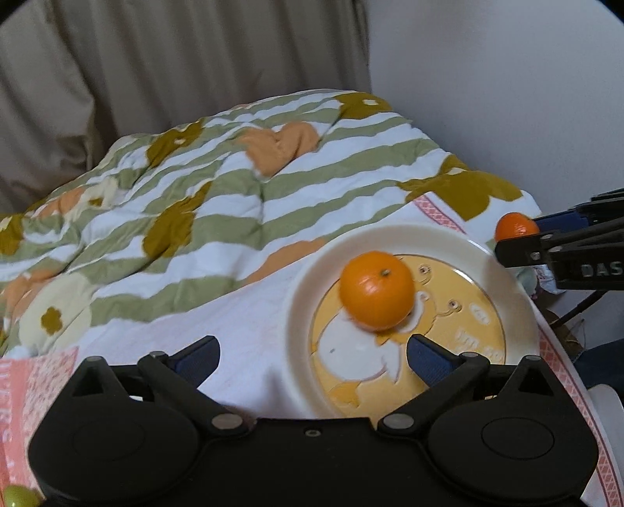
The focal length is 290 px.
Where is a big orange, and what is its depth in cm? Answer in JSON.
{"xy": [376, 289], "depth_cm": 19.6}
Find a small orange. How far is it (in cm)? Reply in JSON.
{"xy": [515, 226], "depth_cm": 16.0}
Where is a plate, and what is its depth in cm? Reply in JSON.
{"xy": [300, 296], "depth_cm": 22.4}
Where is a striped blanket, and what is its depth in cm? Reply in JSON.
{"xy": [234, 187], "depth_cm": 60.3}
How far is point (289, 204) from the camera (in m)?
0.63
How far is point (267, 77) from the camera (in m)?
1.05
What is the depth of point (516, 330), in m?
0.19
